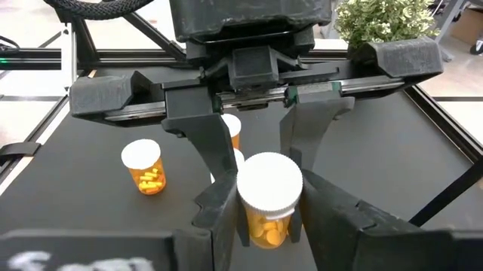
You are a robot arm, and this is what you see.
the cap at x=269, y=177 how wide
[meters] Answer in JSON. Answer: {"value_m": 0.025}
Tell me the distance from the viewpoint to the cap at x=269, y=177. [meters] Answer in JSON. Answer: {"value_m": 0.095}
